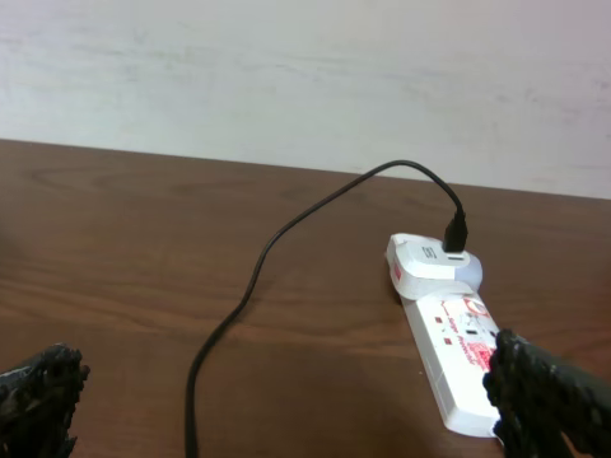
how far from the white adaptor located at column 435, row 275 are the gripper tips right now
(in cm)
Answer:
26.9 cm
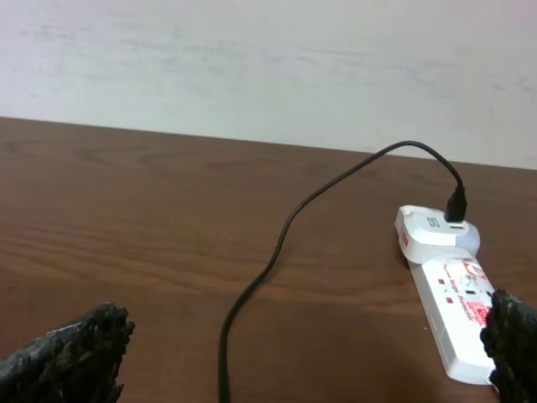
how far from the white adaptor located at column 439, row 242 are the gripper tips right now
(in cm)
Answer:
26.9 cm
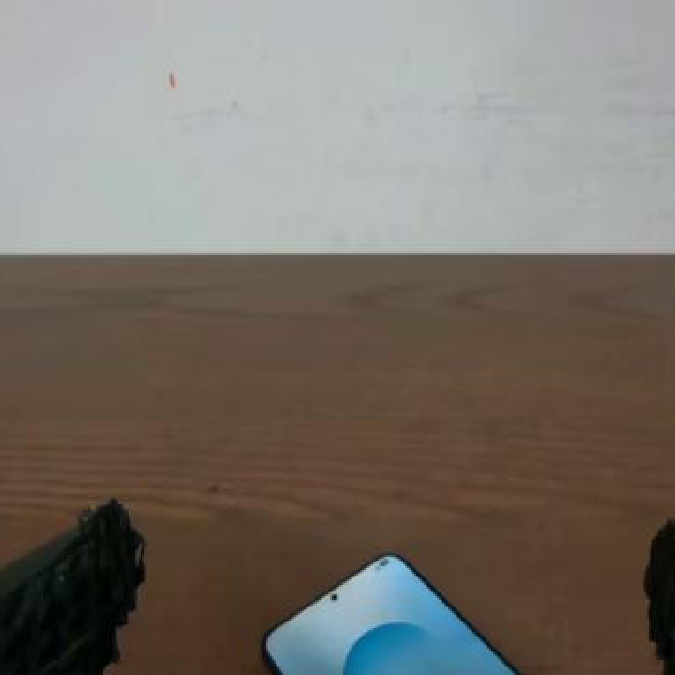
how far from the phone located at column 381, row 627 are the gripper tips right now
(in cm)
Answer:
18.7 cm
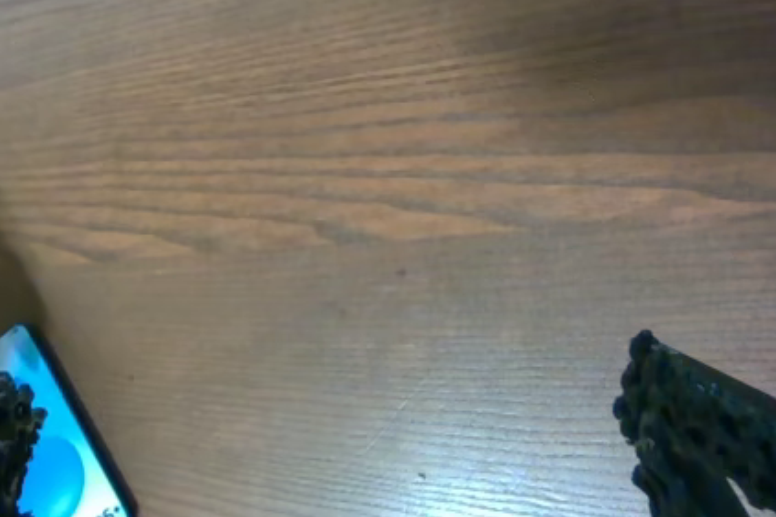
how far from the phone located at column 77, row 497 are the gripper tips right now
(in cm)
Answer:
32.5 cm
